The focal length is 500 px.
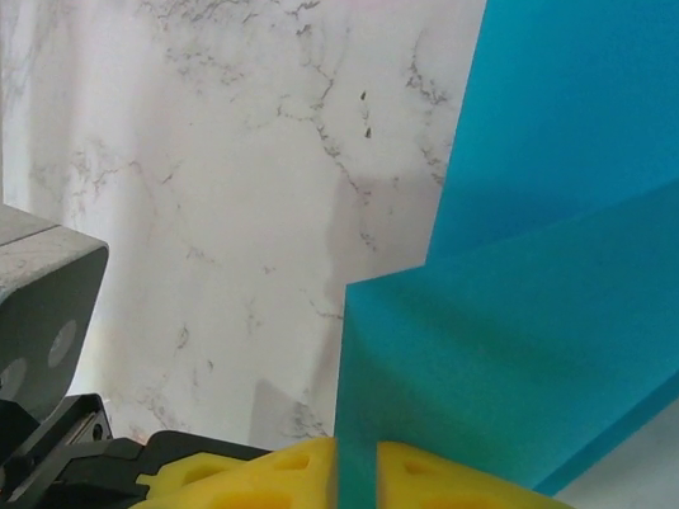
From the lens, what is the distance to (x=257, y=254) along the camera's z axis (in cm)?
17.1

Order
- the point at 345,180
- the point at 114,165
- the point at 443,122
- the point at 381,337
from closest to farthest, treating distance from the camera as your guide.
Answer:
the point at 381,337 → the point at 443,122 → the point at 345,180 → the point at 114,165

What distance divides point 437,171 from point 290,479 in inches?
2.86

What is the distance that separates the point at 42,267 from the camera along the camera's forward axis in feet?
0.28

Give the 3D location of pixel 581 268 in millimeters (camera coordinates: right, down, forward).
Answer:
(33, 2, 66)

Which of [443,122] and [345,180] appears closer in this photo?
[443,122]

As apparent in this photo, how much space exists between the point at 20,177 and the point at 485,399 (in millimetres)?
535

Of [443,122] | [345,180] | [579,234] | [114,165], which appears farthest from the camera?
[114,165]

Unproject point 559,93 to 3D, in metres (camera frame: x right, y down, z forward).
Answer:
(0.040, -0.029, 0.089)

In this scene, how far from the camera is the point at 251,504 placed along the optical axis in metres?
0.07

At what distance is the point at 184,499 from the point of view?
0.07 m

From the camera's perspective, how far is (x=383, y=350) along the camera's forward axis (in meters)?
0.09

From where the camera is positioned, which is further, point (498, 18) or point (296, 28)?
point (296, 28)

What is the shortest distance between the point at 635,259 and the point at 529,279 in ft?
0.04

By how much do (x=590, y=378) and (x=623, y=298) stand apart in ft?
0.04

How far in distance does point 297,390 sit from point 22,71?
1.564 feet

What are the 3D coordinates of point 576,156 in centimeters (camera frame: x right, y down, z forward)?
(4.2, -1.7, 8.7)

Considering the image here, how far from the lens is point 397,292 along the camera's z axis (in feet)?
0.27

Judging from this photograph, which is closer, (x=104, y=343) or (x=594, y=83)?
(x=594, y=83)

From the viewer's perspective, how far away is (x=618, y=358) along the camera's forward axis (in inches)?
2.67

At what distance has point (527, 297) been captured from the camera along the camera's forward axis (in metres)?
0.07

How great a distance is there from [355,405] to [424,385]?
0.64 inches

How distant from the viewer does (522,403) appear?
7.4 cm
